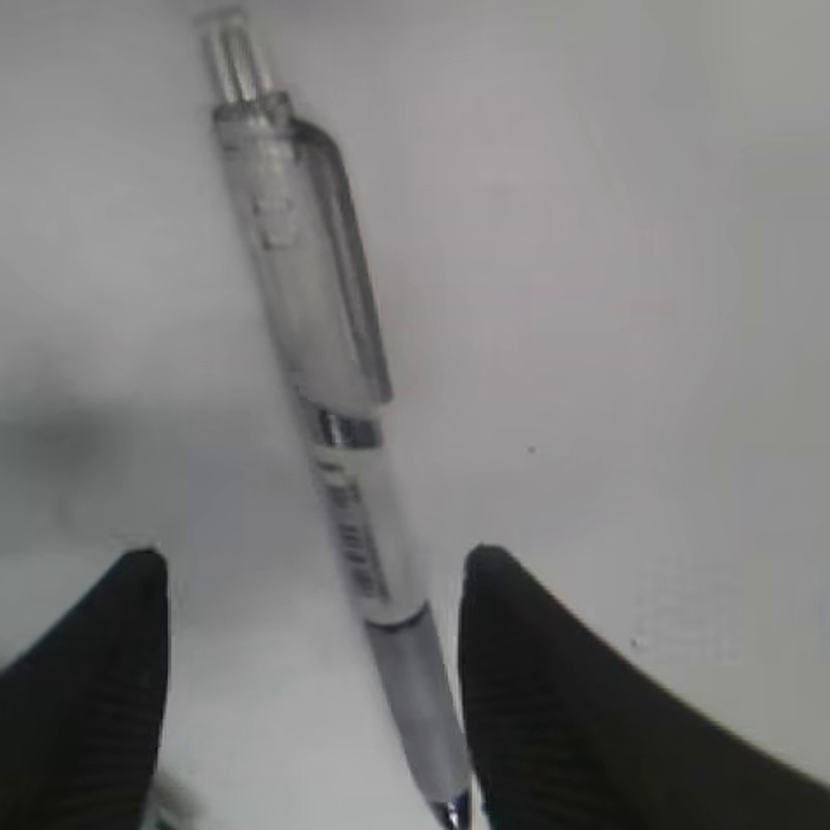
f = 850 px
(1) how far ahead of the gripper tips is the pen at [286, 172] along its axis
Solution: 1.9 cm
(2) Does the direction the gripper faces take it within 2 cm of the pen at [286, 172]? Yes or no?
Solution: no
